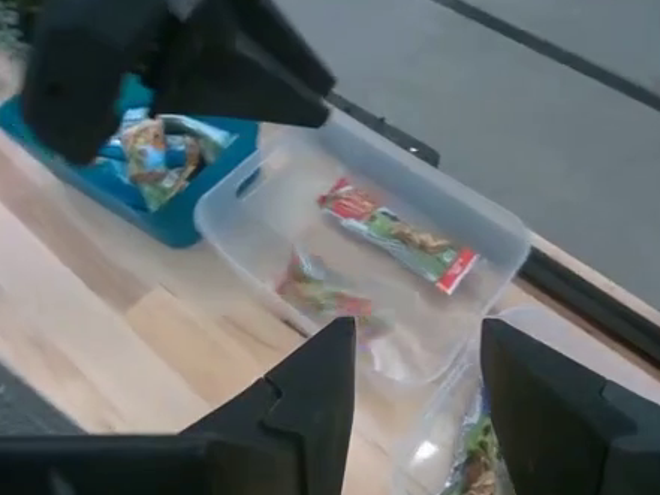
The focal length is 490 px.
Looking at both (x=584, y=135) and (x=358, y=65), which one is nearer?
(x=584, y=135)

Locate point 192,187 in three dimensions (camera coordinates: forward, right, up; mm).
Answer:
(368, -100, 44)

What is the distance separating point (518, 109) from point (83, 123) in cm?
167.4

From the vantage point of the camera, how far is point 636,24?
5.920ft

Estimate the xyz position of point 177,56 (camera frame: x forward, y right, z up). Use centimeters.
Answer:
(19.6, -5.9, 7.5)

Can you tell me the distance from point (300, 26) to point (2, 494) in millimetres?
2049

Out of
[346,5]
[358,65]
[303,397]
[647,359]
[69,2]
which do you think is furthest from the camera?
[346,5]

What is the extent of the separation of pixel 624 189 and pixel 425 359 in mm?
1393

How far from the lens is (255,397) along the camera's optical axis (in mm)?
69

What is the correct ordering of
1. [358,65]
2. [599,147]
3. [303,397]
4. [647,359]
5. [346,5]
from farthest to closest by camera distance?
1. [346,5]
2. [358,65]
3. [599,147]
4. [647,359]
5. [303,397]

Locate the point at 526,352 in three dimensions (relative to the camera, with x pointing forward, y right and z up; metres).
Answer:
(0.083, 0.035, -0.019)

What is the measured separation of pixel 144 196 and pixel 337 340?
0.307 metres

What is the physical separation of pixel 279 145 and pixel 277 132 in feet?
0.048

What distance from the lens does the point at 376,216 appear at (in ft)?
1.299

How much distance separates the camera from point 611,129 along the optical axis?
60.98 inches

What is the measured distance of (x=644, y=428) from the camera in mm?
56

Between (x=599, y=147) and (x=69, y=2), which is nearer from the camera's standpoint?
(x=69, y=2)

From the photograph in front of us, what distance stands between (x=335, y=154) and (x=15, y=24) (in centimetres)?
33.3

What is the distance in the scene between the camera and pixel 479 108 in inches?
64.09

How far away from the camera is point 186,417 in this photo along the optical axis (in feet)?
1.140

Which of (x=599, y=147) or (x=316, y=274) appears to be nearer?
(x=316, y=274)

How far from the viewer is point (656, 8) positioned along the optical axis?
184.4 cm

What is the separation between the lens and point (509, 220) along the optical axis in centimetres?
33.0
